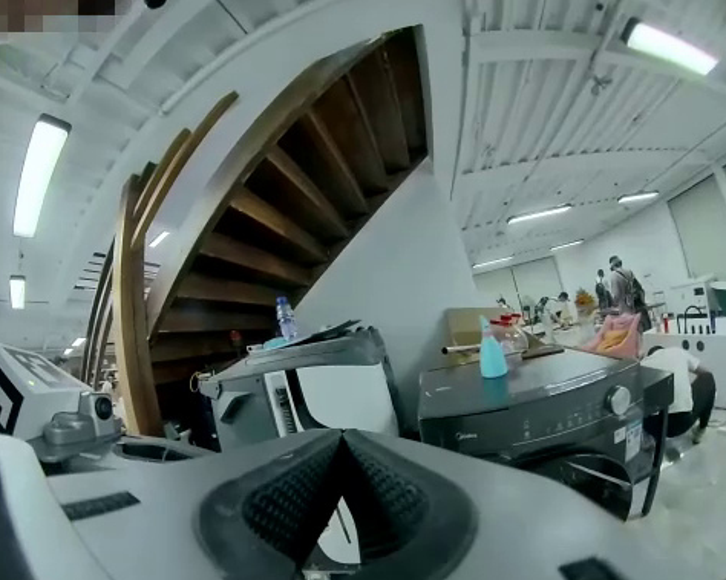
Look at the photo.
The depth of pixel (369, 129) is 1.3 metres.
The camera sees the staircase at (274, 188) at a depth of 1.2 metres.
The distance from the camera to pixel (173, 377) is 1.3 metres.
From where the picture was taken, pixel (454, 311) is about 1.9 metres away.
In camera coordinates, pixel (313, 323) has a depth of 2.1 metres.
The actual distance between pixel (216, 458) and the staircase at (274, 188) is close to 1.4 metres.
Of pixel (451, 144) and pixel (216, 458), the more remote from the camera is pixel (451, 144).
